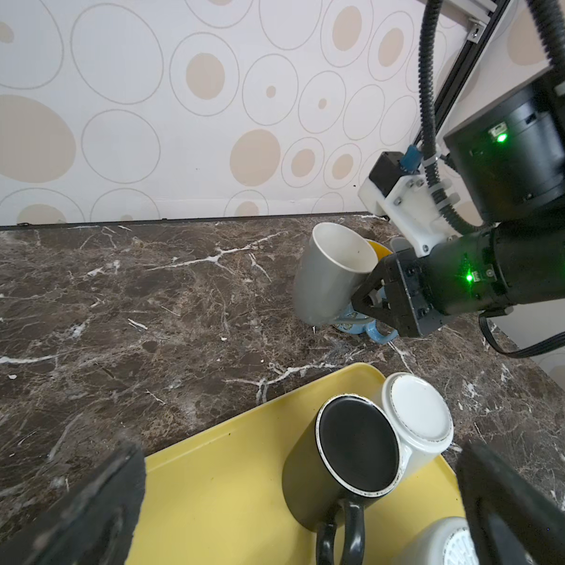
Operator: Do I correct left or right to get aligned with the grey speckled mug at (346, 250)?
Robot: Right.
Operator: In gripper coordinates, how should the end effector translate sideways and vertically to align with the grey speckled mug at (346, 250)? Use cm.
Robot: 5.7 cm to the right, 5.3 cm down.
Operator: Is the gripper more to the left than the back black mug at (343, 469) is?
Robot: Yes.
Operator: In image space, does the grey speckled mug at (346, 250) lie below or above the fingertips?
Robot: Above.
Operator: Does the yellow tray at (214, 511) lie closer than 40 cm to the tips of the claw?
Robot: Yes.
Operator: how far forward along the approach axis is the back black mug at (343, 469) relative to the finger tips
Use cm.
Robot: 9.7 cm.
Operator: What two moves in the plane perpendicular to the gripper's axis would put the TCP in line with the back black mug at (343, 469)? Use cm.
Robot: 3.3 cm to the right, 14.3 cm down.
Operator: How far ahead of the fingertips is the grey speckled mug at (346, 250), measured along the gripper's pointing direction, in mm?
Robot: 302 mm.
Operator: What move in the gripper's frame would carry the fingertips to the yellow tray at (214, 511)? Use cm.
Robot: 7.7 cm to the left, 20.7 cm down, 10.5 cm forward.
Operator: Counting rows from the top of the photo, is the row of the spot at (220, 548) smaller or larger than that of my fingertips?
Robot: Larger.
